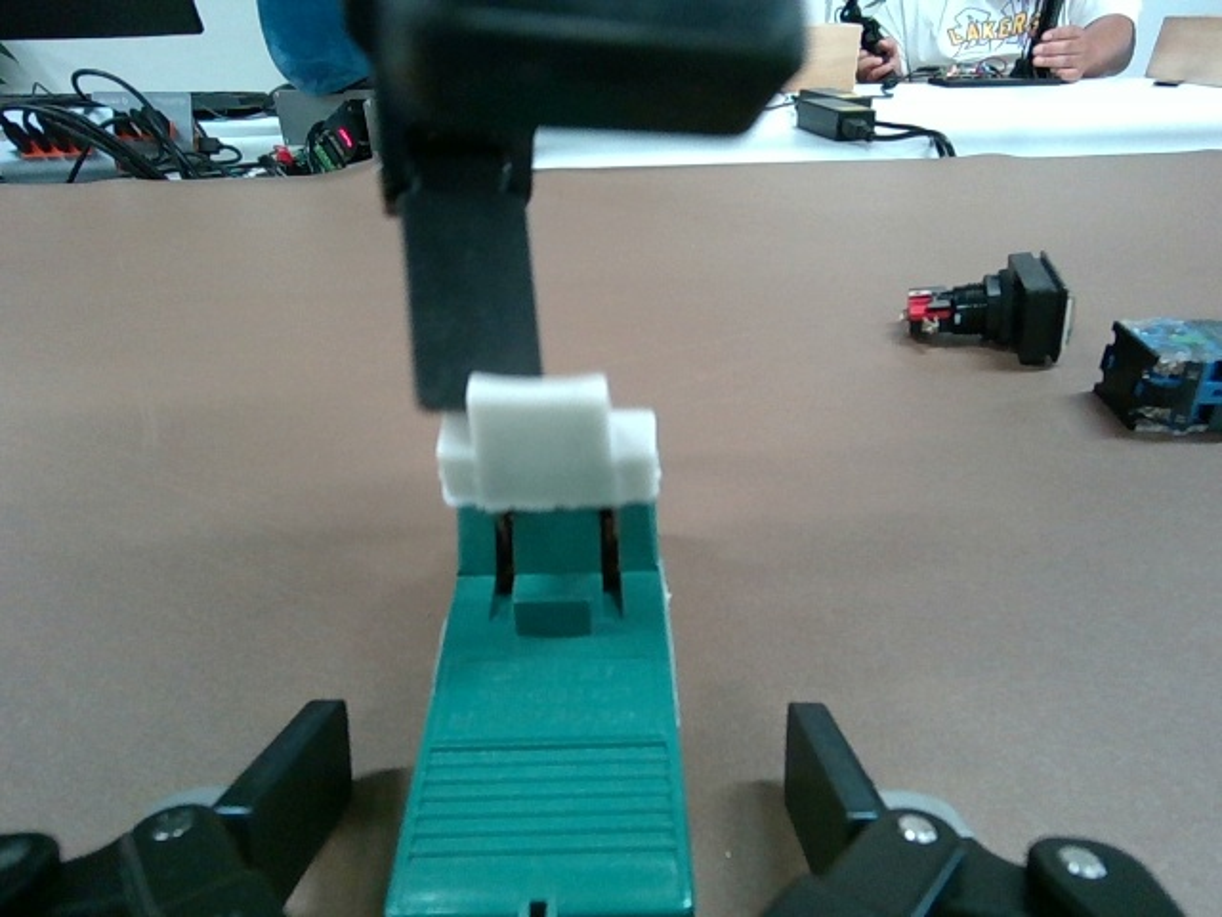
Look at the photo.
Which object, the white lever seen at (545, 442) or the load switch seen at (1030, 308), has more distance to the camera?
the load switch

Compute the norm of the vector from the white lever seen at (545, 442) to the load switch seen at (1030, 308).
about 24.8 cm

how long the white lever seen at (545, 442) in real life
about 4.2 cm

